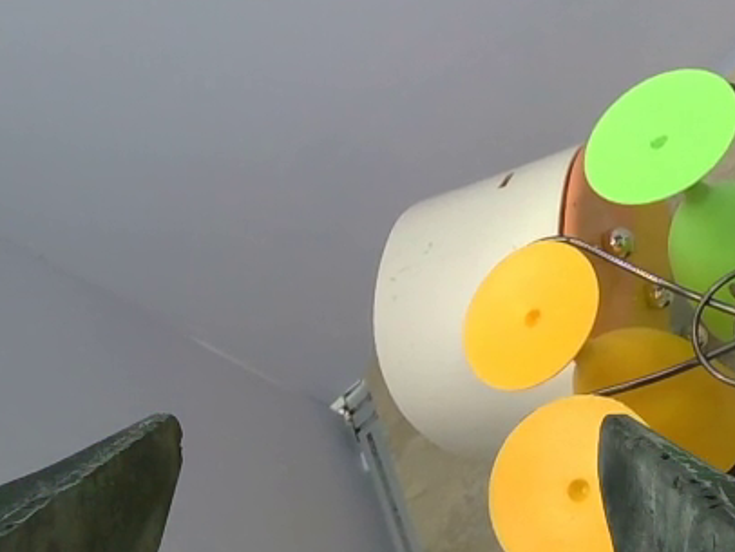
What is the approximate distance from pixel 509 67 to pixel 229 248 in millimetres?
336

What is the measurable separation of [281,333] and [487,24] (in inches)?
15.92

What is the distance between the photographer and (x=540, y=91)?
71.6cm

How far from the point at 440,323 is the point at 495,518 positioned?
0.23 m

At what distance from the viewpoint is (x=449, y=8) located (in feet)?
2.11

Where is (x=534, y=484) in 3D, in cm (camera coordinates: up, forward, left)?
(-8.4, 27.6, -6.8)

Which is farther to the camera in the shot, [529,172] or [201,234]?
[201,234]

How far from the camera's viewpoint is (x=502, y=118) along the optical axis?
2.374 ft

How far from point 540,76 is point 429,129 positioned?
4.85 inches

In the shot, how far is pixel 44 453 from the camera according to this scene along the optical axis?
532 millimetres

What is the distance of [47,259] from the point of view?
0.70 meters

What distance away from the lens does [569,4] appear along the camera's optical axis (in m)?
0.67

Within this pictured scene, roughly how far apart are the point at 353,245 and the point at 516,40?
26.8cm

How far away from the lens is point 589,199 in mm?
465

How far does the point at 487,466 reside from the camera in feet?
2.31

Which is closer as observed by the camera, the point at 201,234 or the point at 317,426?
the point at 201,234

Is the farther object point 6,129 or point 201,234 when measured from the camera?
point 201,234

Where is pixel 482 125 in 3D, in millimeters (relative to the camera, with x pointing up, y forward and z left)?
(154, 724, -119)

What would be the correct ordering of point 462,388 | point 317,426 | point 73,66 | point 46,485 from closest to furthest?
point 46,485 < point 462,388 < point 73,66 < point 317,426

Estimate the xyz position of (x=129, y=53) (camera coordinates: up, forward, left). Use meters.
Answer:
(0.183, 0.607, 0.195)

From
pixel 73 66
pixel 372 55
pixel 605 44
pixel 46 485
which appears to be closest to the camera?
pixel 46 485

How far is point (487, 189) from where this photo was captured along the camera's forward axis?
0.53 metres

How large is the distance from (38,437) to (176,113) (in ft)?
0.97
